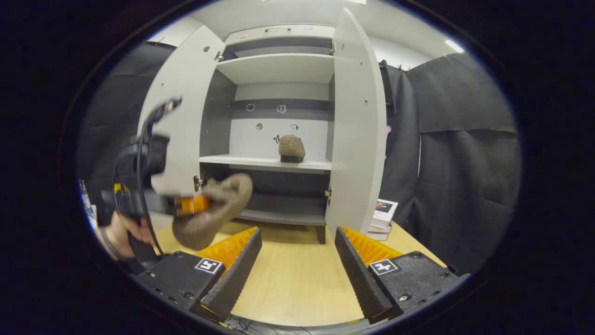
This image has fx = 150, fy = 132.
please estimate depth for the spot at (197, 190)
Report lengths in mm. 449
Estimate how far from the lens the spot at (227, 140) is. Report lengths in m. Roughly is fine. 0.68
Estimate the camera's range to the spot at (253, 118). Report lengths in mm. 691
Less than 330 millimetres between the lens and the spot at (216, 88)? Nope
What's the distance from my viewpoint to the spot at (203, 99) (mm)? 410
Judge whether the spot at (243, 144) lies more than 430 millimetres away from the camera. Yep
